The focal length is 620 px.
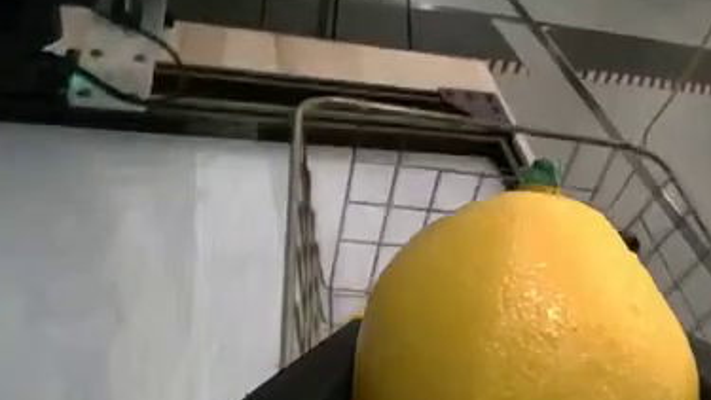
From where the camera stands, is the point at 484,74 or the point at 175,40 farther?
the point at 484,74

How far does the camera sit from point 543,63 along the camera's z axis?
109.21 inches

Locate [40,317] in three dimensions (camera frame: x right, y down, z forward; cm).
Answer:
(-16.5, 6.3, 35.1)

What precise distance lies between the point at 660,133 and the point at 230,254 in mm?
2529

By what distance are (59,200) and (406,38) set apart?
2.384 meters

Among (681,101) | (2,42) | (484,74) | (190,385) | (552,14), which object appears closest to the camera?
(190,385)

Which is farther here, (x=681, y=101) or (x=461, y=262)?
(x=681, y=101)

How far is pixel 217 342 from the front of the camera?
356 millimetres

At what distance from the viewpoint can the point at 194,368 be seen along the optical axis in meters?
0.341

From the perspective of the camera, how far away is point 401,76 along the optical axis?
60.2 cm

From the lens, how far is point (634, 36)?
3287 millimetres

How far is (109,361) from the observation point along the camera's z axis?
0.337 meters

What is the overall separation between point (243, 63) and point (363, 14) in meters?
2.318

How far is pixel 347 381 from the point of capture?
0.273 ft

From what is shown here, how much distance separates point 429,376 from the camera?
0.074m

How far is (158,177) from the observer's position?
45.4 cm

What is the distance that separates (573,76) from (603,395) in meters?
2.889

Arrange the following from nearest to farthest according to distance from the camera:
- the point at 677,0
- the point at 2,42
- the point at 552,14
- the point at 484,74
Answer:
the point at 2,42, the point at 484,74, the point at 552,14, the point at 677,0

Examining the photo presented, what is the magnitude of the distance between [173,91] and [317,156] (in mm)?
121

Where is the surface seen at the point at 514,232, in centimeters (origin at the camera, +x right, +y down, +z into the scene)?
(2.2, 0.4, 8.3)

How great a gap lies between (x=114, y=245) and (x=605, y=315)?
0.370 meters

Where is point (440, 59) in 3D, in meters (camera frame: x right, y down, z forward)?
(0.091, -0.147, 0.655)

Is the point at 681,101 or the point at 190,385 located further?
the point at 681,101
